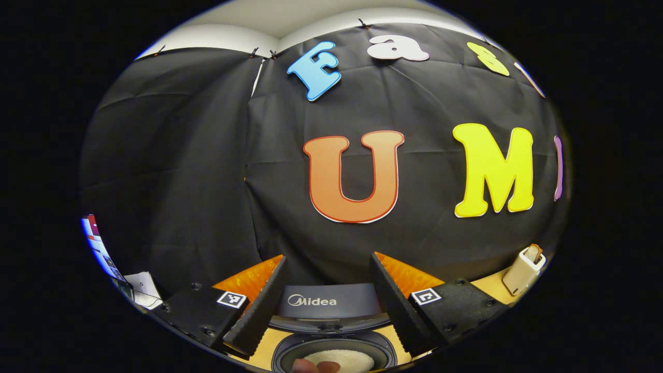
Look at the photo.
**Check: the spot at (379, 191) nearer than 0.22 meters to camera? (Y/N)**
N

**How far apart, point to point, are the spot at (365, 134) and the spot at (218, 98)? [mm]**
roughly 648 millimeters

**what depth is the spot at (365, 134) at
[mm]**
roughly 450 millimeters

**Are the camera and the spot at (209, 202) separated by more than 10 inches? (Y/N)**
Y

